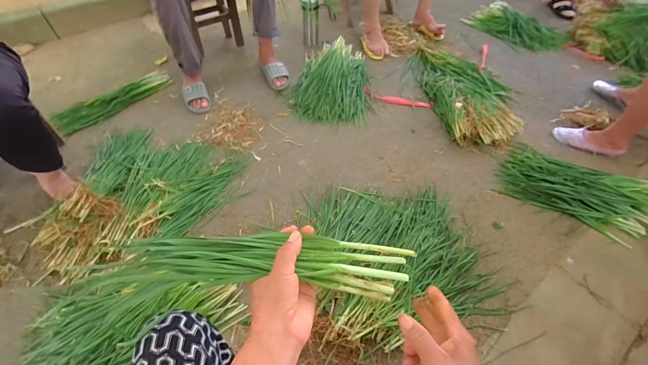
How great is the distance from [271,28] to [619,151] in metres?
1.472

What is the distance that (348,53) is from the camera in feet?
4.805

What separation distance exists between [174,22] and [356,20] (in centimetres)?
105.8

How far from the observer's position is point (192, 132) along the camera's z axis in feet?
4.090

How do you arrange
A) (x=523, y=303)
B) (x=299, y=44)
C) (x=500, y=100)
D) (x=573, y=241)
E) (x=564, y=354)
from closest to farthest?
(x=564, y=354)
(x=523, y=303)
(x=573, y=241)
(x=500, y=100)
(x=299, y=44)

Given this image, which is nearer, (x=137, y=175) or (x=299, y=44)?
(x=137, y=175)

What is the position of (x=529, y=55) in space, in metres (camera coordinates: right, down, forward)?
(1.074, -0.663, 1.676)

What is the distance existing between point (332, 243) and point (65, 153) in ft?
4.048

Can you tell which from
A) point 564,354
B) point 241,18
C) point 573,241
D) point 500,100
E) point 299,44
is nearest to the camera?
point 564,354

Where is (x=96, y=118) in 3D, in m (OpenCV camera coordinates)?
(-0.901, -0.253, 1.273)

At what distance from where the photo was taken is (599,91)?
1518 millimetres

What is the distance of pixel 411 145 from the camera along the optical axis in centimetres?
125.5

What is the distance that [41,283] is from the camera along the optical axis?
2.871 ft

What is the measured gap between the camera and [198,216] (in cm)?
101.1

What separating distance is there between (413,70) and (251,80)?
0.777 metres

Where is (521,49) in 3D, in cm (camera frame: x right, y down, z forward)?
(105.3, -70.8, 171.2)

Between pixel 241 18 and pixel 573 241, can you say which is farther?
pixel 241 18

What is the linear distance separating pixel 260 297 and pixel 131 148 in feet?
3.582

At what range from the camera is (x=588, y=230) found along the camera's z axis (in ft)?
3.389

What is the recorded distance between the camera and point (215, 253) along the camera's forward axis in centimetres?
37.0

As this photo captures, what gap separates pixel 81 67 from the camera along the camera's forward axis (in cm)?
154.0

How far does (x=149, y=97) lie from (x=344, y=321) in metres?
1.211

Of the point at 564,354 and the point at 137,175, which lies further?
the point at 137,175
